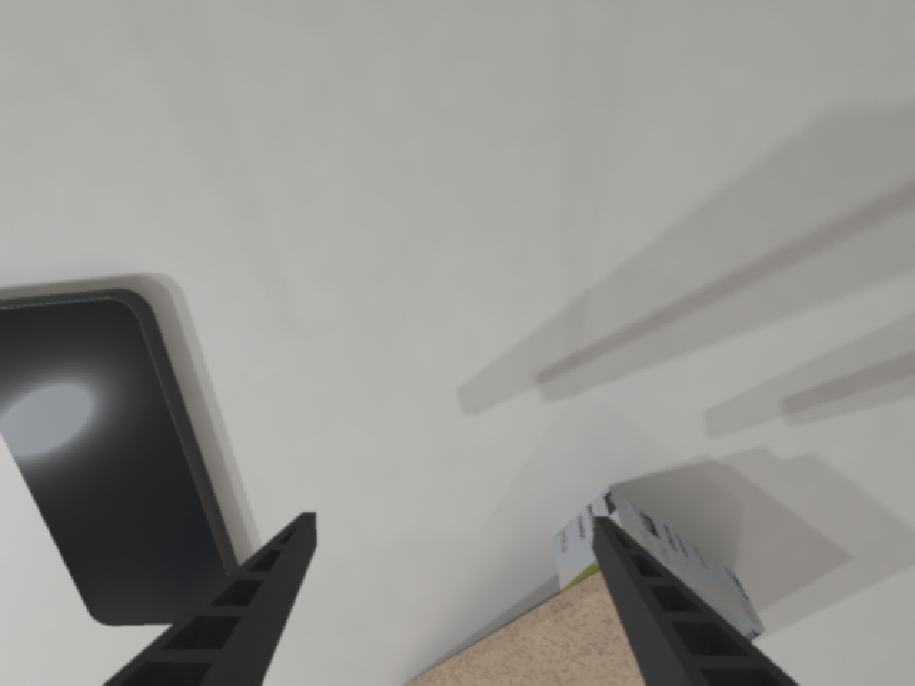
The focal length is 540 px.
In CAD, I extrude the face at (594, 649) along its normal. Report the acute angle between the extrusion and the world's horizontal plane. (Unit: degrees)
around 78°
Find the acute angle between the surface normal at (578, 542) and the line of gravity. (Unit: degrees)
around 90°
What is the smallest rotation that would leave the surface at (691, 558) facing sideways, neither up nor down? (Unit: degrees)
around 0°
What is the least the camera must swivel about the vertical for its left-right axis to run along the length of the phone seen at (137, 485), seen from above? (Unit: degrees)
around 84°
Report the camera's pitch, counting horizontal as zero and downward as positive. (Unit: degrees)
around 68°
